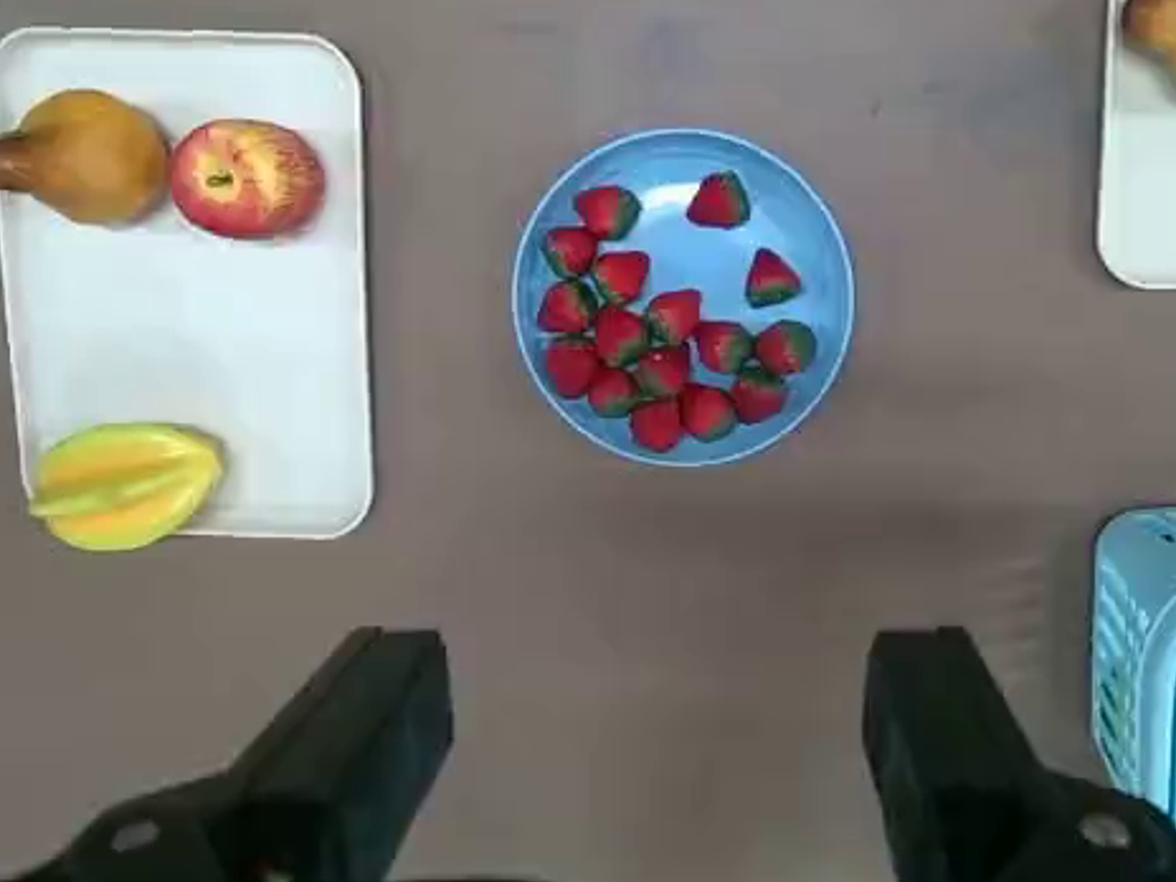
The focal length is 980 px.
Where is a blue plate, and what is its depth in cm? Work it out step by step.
Pixel: (660, 166)
Opposite edges: (513, 297), (852, 297)
Span in pixels = 852 - 513 = 339 px
Real span ≈ 19.8 cm
Distance from the camera = focal length * real span / span in pixels = 980 * 19.8 / 339 = 57.2 cm
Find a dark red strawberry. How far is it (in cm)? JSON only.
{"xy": [723, 198], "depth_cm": 57.0}
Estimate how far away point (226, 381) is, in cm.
60.7
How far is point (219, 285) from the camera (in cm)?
59.6
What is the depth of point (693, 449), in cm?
58.7
